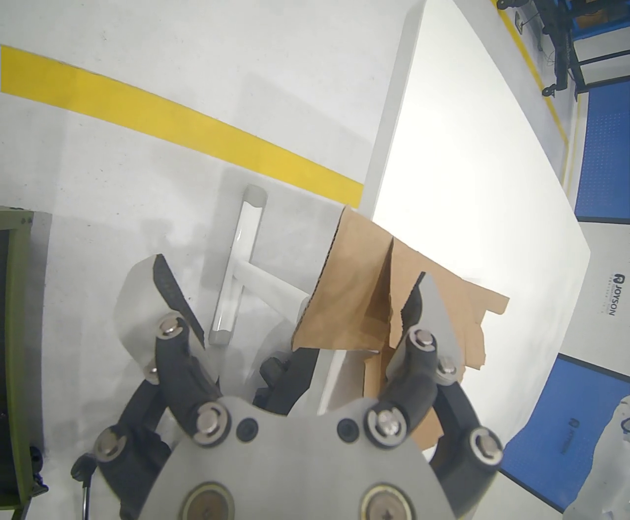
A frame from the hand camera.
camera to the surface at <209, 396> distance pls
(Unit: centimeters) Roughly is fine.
Roughly 7cm.

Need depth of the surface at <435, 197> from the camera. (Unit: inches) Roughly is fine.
Roughly 7in.

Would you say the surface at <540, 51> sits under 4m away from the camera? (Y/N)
Y.

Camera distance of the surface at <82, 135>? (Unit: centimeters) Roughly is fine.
Roughly 50cm.

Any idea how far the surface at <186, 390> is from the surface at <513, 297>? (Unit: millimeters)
Roughly 414mm.

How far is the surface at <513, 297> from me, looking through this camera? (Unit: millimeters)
Roughly 316mm.

